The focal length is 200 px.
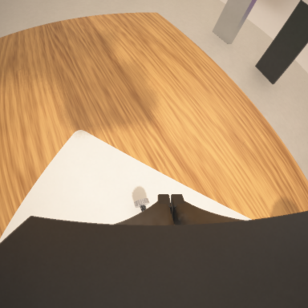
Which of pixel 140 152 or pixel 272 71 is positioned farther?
pixel 272 71

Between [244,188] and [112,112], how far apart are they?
0.834 ft

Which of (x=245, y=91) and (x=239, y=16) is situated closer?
(x=245, y=91)

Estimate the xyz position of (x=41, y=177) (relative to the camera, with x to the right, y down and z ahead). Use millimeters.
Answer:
(-153, 32, 234)

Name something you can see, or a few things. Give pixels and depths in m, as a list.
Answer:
- bolt [142,204]: 0.235 m

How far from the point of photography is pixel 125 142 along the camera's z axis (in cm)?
29.2

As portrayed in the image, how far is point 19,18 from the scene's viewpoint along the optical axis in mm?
1641

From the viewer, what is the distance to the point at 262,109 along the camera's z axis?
1694 mm

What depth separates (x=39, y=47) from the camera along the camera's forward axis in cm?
35.8

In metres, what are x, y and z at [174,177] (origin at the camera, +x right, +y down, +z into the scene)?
(0.030, 0.035, 0.282)

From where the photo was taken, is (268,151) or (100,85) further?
(268,151)

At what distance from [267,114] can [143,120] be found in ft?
5.89

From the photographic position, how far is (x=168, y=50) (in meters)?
0.45

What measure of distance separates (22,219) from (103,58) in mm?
341

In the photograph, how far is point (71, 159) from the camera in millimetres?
258

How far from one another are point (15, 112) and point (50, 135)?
0.295 ft

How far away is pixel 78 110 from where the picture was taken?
30.0cm

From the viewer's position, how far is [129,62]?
386 mm
